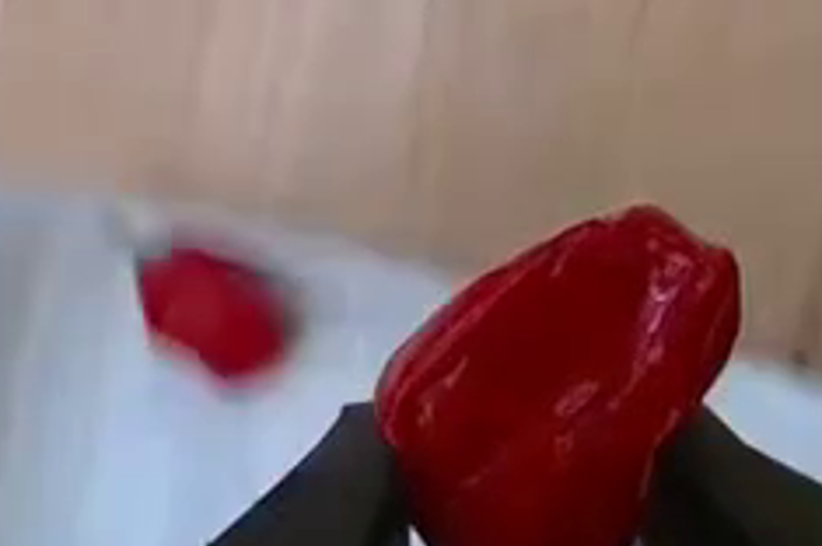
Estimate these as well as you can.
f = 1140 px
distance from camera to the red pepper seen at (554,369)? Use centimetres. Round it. 10
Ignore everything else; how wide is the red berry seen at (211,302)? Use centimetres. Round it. 2
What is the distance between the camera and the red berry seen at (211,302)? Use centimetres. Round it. 24
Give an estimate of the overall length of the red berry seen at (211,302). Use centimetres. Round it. 3
